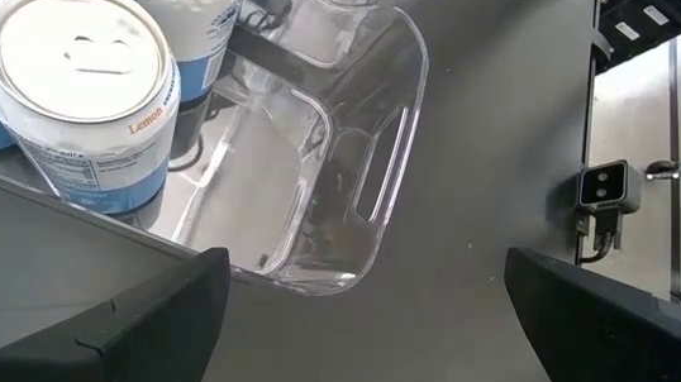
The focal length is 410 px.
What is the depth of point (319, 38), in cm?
32.2
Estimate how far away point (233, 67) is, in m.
0.297
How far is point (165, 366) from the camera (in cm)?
7.5
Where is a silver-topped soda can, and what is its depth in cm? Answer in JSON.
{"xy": [77, 70], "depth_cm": 14.0}
